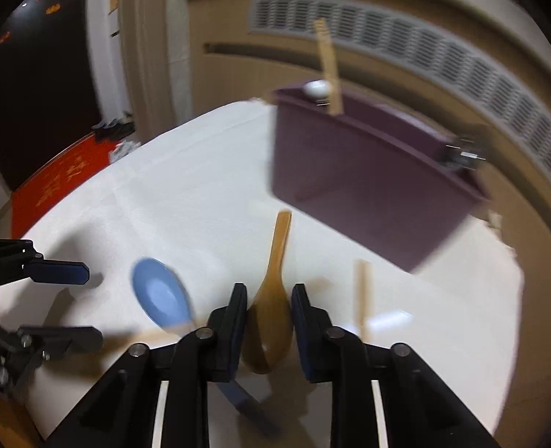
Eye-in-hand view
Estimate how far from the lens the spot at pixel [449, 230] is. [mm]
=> 137
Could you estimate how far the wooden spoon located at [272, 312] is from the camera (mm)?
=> 119
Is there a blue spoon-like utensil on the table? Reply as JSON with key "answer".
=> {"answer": "yes"}
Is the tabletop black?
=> No, it's white.
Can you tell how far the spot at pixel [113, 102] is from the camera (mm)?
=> 1180
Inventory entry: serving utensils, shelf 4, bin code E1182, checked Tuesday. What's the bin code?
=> The bin code is E1182.
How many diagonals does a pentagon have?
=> A pentagon has five diagonals.
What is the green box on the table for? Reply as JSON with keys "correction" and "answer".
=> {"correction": "The box on the table is dark purple, not green.", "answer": "It seems to be holding utensils."}
